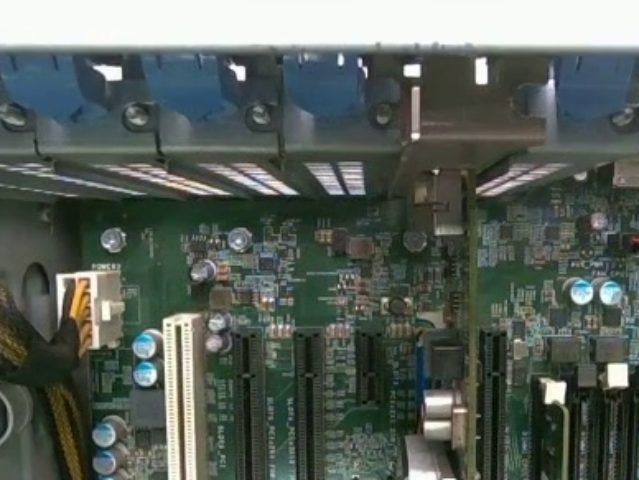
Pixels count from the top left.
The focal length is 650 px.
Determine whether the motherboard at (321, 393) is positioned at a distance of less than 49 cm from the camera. Yes.
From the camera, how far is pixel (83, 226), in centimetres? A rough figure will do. ~23 cm.
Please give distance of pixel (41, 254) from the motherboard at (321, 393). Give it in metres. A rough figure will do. ~0.10 m.
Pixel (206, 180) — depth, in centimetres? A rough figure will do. ~16 cm.
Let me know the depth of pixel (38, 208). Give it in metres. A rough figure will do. ~0.21 m.
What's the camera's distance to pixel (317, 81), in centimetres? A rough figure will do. ~10 cm.
